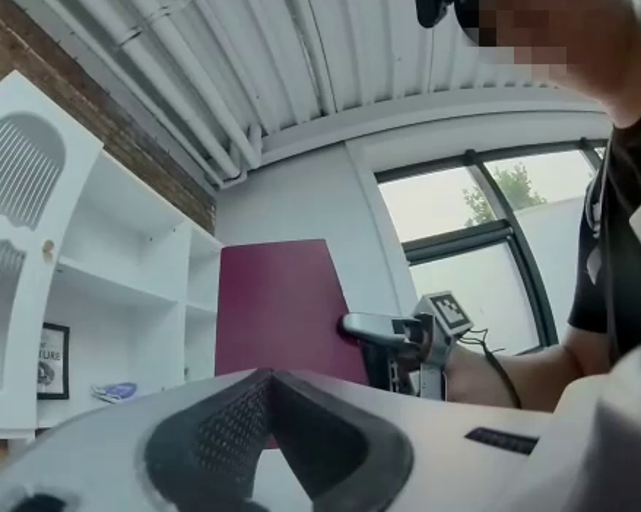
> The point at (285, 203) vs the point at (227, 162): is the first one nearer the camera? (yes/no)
No
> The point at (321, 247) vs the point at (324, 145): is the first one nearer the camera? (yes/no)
Yes
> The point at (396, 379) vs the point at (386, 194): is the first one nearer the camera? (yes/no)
Yes
